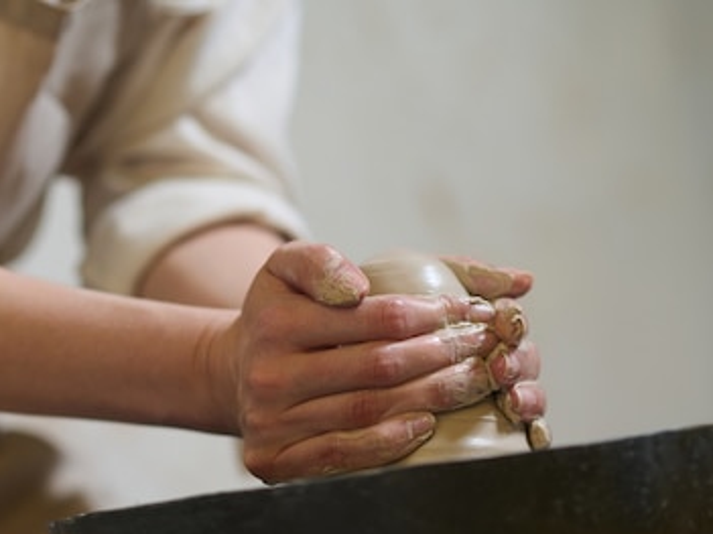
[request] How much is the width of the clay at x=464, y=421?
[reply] About 9.1 cm.
